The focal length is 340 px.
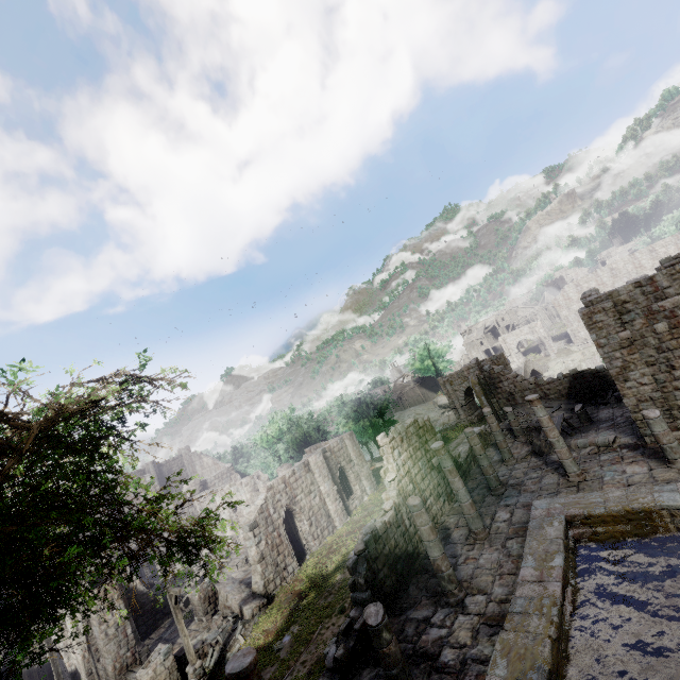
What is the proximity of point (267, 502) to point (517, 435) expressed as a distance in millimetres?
17537

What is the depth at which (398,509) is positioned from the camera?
1480 cm

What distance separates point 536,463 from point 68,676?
112 feet

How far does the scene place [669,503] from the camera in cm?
1062

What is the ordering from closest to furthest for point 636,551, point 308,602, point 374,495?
point 636,551 < point 308,602 < point 374,495

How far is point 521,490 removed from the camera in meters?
16.1

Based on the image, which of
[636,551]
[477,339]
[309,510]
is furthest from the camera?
[477,339]

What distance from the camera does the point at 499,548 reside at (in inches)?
501

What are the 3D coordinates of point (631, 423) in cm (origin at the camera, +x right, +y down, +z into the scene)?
(1512, 432, 1762)

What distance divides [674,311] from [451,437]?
2567cm

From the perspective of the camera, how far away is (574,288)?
56938 millimetres

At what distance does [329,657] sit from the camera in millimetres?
10398

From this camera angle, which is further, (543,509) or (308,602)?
(308,602)

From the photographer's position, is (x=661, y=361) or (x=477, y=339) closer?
(x=661, y=361)

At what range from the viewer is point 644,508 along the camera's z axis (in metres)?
11.0

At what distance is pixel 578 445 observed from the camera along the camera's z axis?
17672 mm

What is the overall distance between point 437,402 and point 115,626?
6103cm

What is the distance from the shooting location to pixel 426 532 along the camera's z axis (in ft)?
37.3

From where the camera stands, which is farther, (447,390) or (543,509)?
(447,390)

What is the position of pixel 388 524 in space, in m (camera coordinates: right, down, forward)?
(1.97, 7.51, 13.85)

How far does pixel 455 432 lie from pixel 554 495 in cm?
2315

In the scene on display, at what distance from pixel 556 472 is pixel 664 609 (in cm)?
842

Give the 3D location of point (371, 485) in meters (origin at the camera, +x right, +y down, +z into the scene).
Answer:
(2.88, 13.30, 31.19)
